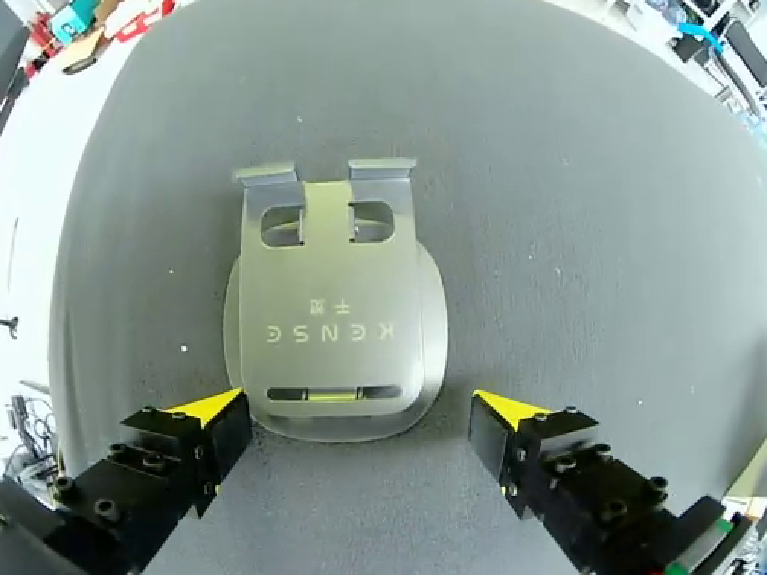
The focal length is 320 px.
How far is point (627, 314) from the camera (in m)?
0.12
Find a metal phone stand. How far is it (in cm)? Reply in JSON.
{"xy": [334, 314], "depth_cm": 9.8}
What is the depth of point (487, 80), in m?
0.14
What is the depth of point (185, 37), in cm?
14.2
